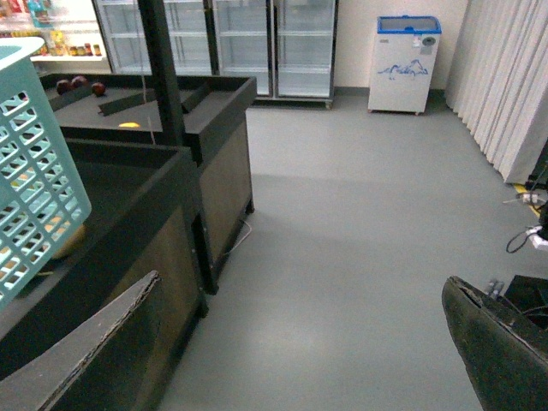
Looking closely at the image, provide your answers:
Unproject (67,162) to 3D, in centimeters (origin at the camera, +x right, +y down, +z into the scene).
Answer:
(-22.5, -5.1, 36.7)

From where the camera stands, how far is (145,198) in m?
0.67

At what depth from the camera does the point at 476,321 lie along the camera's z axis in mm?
84

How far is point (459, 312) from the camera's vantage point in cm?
9.1

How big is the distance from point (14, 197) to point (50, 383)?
327mm

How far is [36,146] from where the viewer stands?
1.129 ft

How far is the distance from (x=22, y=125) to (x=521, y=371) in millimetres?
390

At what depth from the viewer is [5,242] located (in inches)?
12.43

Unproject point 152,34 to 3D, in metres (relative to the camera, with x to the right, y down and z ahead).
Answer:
(-0.287, -0.414, 0.801)

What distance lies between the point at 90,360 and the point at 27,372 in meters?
0.01

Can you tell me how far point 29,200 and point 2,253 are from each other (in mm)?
57

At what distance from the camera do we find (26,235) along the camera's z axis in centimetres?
33.2

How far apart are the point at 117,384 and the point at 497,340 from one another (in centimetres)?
8.7

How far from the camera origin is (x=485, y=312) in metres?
0.08

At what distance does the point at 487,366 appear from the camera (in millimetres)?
81

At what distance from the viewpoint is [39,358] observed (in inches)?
2.60

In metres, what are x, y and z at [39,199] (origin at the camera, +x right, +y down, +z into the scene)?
(-0.237, -0.010, 0.342)
